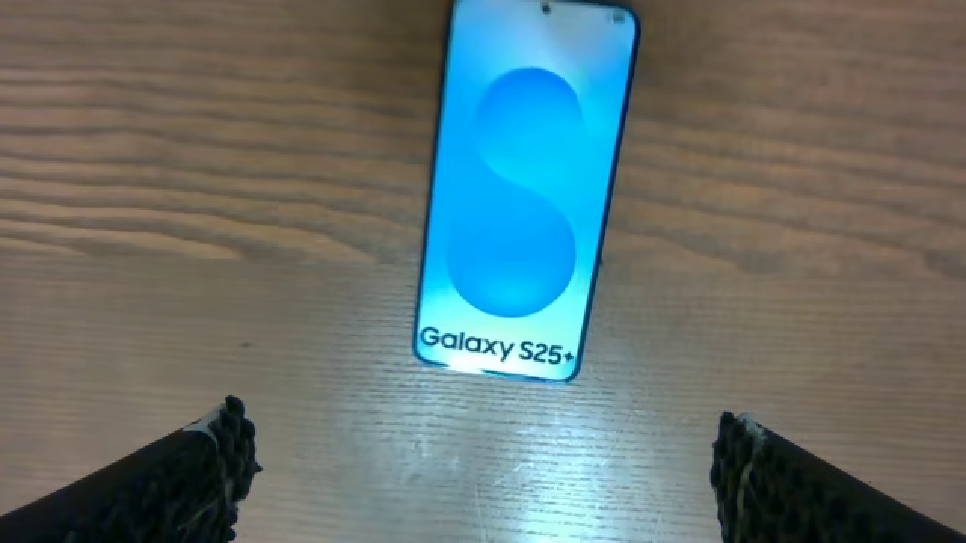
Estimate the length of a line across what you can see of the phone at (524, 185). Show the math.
Physical size ≈ 7.3 cm
Edge pixels: (433, 174), (610, 196)
Size in the image = √((610 - 433)² + (196 - 174)²) = 178 px
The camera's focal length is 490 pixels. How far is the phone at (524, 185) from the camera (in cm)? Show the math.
Depth = focal length × physical size / size in the image = 490 × 7.3 / 178 = 20.1 cm
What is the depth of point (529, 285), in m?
0.21
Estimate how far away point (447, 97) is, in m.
0.20
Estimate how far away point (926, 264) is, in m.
0.21
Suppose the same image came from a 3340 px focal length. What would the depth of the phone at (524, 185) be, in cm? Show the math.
Depth = focal length × physical size / size in the image = 3340 × 7.3 / 178 = 137.0 cm
